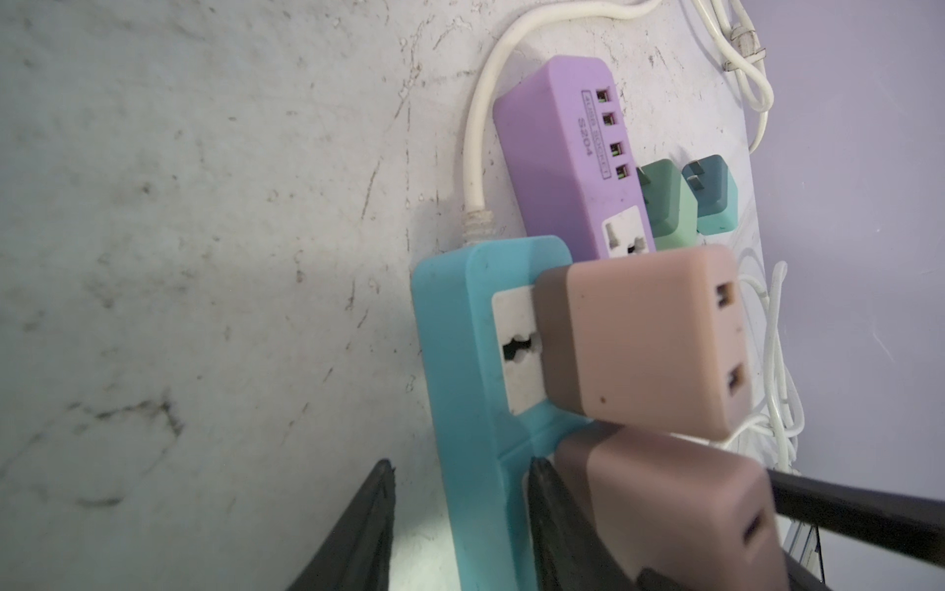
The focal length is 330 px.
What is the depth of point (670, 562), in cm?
7.4
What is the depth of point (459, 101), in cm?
13.4
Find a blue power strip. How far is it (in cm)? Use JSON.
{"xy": [490, 442], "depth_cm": 9.2}
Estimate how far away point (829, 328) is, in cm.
41.3
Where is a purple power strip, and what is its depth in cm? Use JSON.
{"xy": [559, 115], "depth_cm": 12.3}
